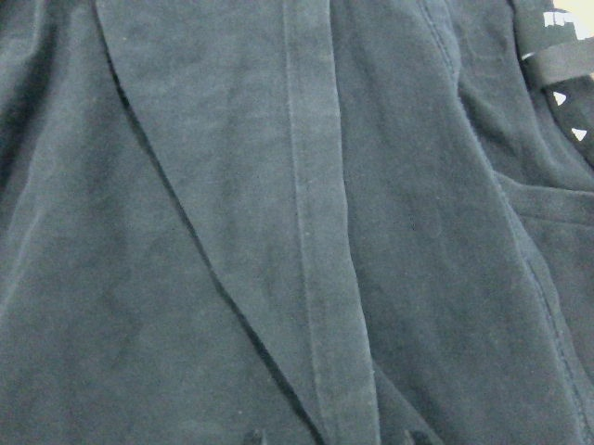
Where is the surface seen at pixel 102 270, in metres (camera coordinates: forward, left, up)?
(0.175, 0.080, -0.020)

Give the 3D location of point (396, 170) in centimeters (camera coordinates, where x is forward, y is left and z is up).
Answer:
(18.8, -4.3, 2.2)

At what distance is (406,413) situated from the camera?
0.554ft

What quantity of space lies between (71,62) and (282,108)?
9.9 cm

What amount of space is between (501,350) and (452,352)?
2.0cm

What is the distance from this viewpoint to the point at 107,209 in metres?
0.180

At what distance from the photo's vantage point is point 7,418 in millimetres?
163

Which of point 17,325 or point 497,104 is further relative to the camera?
point 497,104

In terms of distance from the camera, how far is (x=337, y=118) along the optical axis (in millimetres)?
192

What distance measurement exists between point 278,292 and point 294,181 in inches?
1.88

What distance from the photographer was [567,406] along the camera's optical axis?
16.9 centimetres

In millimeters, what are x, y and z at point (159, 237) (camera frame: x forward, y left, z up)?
(178, 58, -7)

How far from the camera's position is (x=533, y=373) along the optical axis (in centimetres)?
17.0

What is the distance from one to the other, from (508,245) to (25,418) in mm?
201

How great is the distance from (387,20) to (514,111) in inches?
2.82

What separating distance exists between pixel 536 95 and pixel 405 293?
11.4 centimetres

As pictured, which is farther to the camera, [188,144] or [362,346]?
[188,144]

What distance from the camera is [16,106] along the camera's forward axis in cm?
18.9

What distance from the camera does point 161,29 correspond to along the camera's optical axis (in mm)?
196

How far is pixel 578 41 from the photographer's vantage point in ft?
0.624
